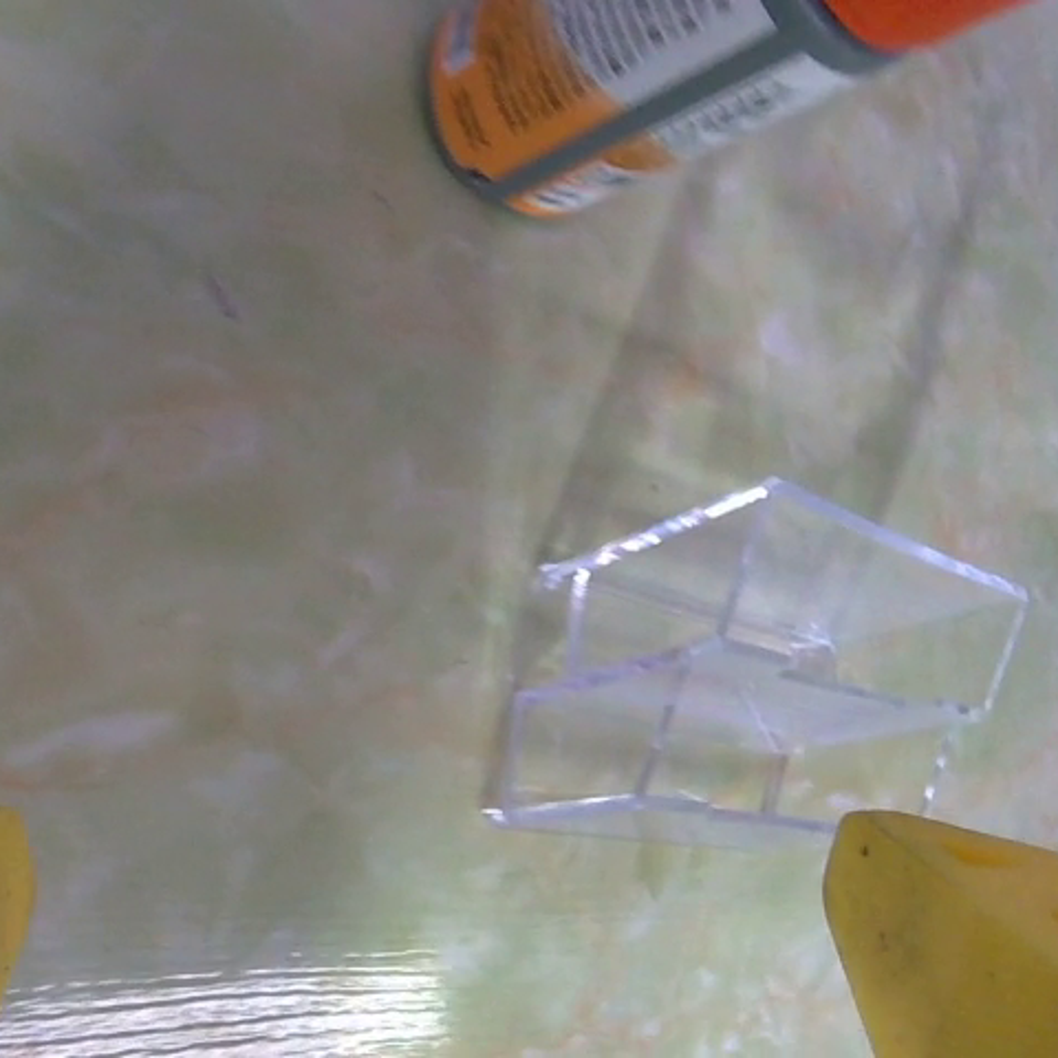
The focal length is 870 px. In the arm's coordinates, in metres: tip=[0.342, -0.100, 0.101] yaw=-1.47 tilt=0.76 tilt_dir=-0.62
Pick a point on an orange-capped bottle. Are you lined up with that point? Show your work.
Orange-capped bottle: pixel (638, 89)
Spot straight below the gripper: (193, 689)
Error right in the picture ≈ 0.060 m
Error up in the picture ≈ 0.110 m
Picture right, in the arm's axes = (cos(yaw), sin(yaw)) = (cos(-1.47), sin(-1.47)) = (0.101, -0.995)
Picture up, in the arm's axes = (-sin(yaw), cos(yaw)) = (0.995, 0.101)
Move = error right × picture right + error up × picture up = 0.060 × (0.101, -0.995) + 0.110 × (0.995, 0.101) = (0.116, -0.049) m
Target = tip + move = (0.342, -0.100) + (0.116, -0.049) = (0.458, -0.149) m
Length of the move = √(0.116² + (-0.049)²) = 0.126 m
Lined up (within 0.02 m)? 0.126 ≥ 0.02, so no
